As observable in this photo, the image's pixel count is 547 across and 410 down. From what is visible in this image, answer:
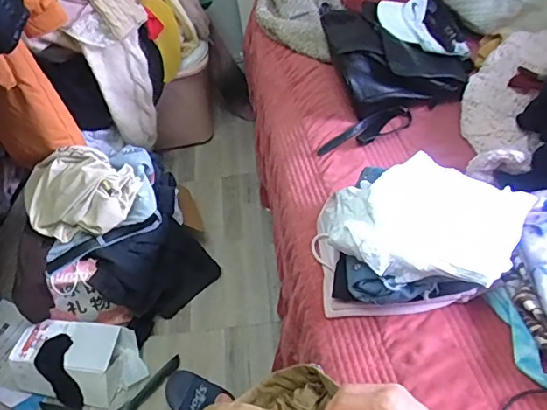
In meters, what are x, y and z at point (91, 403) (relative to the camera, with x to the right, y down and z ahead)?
(-0.439, 0.478, 1.195)

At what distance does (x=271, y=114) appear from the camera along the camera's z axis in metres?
1.250

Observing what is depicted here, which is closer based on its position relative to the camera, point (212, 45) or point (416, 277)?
point (416, 277)

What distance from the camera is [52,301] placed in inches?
48.49

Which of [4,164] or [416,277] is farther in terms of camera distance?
[4,164]

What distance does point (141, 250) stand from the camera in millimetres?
1265

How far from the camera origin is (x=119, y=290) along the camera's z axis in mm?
1227

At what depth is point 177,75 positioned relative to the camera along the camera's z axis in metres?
1.601

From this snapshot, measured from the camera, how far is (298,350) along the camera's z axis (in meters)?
0.969

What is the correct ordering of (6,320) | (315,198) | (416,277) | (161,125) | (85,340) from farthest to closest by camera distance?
1. (161,125)
2. (6,320)
3. (85,340)
4. (315,198)
5. (416,277)

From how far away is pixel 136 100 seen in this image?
1514 millimetres

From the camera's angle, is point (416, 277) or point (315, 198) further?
point (315, 198)

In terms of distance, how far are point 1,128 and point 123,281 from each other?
0.507 metres

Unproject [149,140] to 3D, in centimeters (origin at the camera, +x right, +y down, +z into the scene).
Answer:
(-40.3, -20.9, 162.1)

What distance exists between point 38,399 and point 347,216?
93.8cm

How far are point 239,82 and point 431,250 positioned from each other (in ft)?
4.158

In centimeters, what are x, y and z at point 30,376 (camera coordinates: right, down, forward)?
(-59.7, 42.0, 120.8)

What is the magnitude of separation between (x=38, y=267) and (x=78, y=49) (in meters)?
0.600

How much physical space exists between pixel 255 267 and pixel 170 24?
76.6 centimetres

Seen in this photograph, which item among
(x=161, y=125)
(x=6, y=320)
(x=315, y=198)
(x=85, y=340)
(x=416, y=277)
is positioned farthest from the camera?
(x=161, y=125)

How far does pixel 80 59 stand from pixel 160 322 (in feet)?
2.467

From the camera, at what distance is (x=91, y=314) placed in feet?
4.309

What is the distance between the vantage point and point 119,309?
52.14 inches
